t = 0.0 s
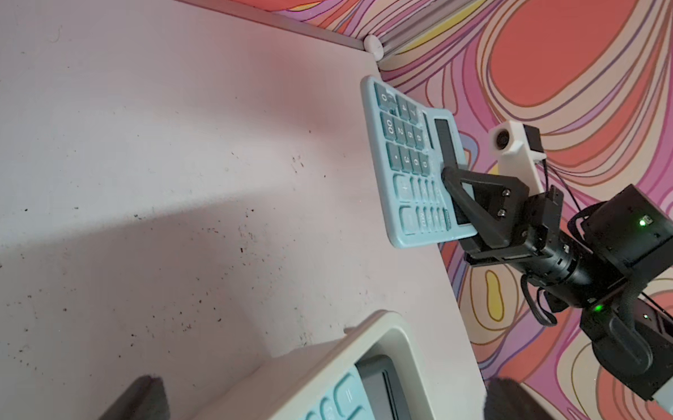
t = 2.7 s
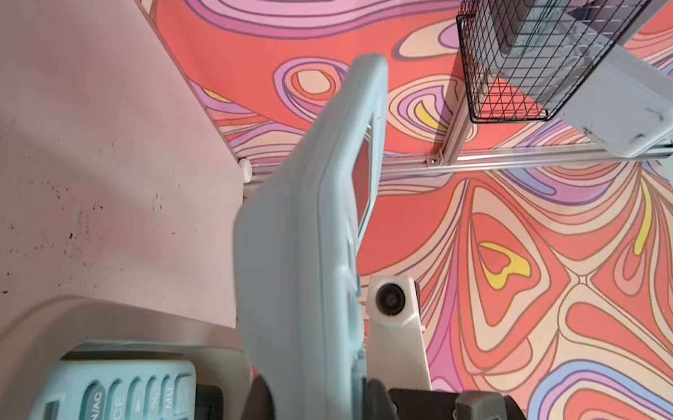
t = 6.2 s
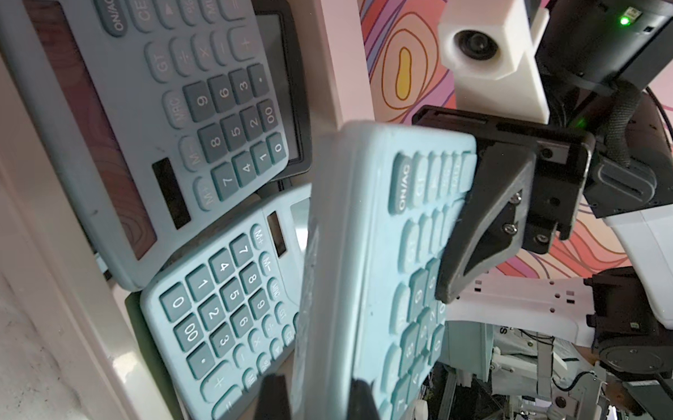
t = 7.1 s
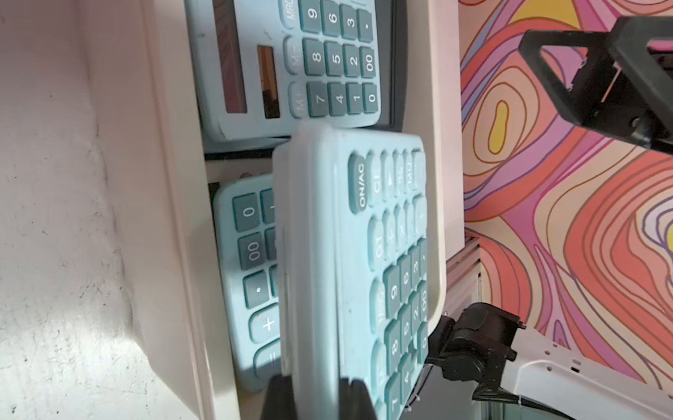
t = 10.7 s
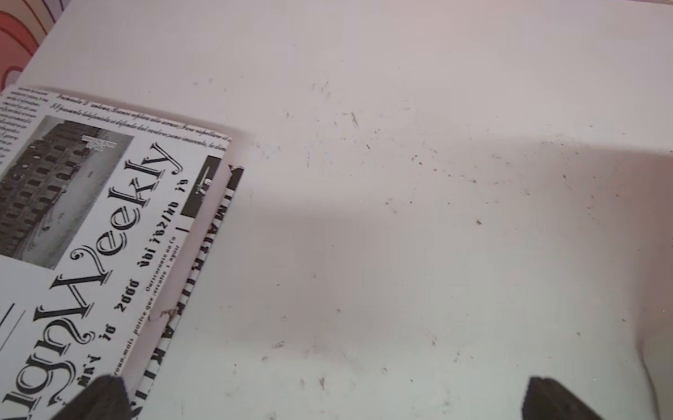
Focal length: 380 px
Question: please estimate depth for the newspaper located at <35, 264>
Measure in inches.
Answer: Roughly 9.0 inches.

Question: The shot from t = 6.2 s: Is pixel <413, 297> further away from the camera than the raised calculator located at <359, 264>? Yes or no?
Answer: yes

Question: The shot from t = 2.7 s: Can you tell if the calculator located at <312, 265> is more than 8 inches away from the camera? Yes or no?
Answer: no

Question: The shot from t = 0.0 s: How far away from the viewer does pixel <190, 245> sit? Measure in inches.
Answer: 13.4 inches, roughly.

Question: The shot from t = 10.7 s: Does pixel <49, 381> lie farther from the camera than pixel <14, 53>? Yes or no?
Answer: no

